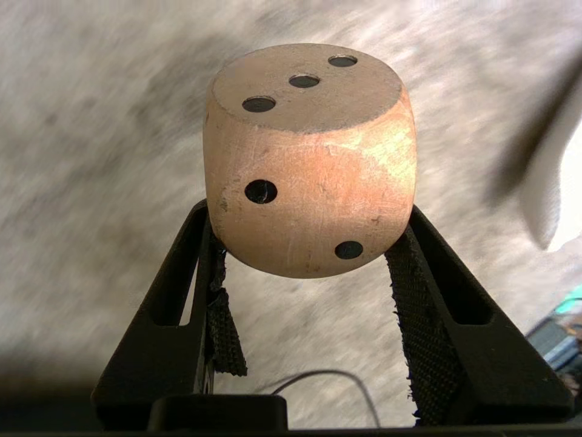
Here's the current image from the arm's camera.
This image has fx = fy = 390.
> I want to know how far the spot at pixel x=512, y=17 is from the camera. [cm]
About 42.0 cm.
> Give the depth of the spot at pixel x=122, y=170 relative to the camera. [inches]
I'd say 13.1 in.
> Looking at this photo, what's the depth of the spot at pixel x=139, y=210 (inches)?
About 14.1 in.
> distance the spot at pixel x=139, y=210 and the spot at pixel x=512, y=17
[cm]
approx 42.9 cm
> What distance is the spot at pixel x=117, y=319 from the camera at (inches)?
Close to 16.0 in.
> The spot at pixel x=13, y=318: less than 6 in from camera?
nope
